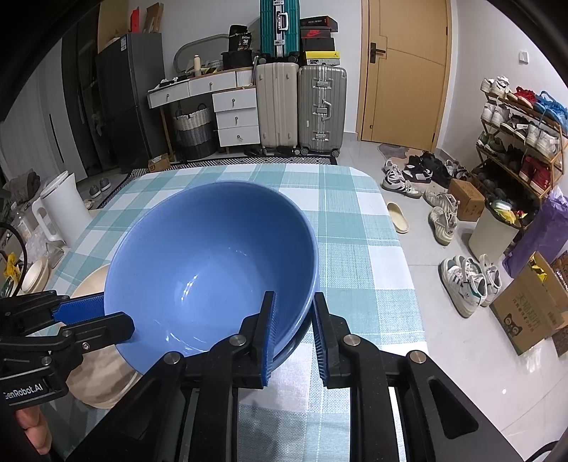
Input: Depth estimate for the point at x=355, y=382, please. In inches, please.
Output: 2.2
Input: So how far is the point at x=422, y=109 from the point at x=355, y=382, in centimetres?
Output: 280.0
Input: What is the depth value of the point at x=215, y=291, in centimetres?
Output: 20.6
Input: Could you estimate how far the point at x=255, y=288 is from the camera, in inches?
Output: 8.0
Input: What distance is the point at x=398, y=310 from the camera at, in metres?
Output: 0.253
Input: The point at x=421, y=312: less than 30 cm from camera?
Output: Nope.
